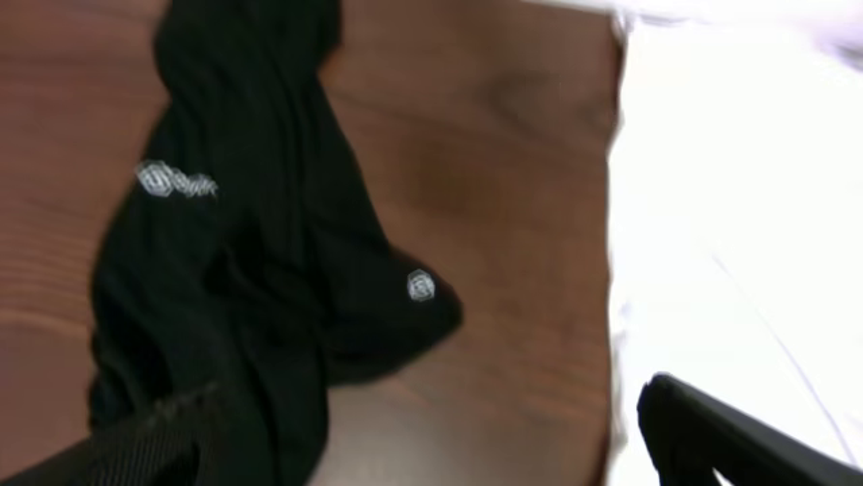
Of the cloth seen at (735, 155) and the small white logo seen at (163, 180), the object closer to the gripper's fingertips is the small white logo.
The correct sideways move for the gripper to line up with the black garment seen at (262, 299) is to the left.
Looking at the image, the small white logo seen at (163, 180) is positioned relative to the black garment seen at (262, 299) in this vertical direction: up.
